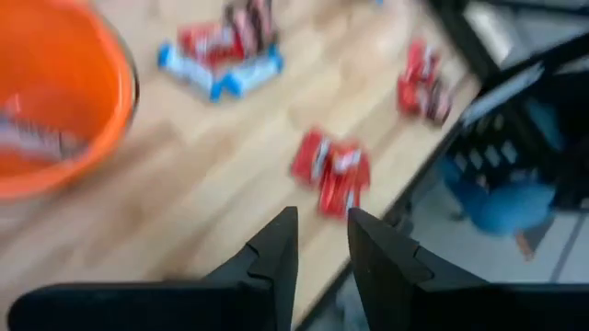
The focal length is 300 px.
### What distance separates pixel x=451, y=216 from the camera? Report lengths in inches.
approx. 70.4 inches

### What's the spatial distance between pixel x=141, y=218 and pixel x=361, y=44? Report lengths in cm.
approx. 44.8 centimetres

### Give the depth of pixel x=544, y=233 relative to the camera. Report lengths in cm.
approx. 220.0 centimetres

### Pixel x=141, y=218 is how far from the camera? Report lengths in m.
approx. 0.352 metres

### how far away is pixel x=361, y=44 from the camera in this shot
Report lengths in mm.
approx. 531 millimetres

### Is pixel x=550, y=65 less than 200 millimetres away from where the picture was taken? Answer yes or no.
no

